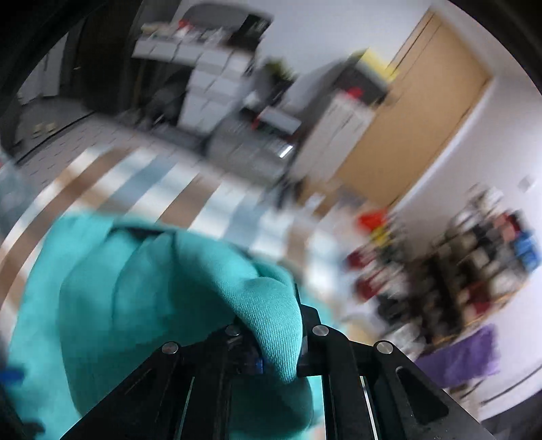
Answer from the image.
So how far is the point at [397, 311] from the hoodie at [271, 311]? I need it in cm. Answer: Straight line: 121.7 cm.
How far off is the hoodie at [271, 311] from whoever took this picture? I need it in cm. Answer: The camera is 8.0 cm from the hoodie at [271, 311].
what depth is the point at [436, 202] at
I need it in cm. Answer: I'd say 142.4 cm.
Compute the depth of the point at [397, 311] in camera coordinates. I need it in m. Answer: About 1.000 m.
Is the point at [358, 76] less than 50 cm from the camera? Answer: no
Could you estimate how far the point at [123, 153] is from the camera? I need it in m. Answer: About 0.402 m.
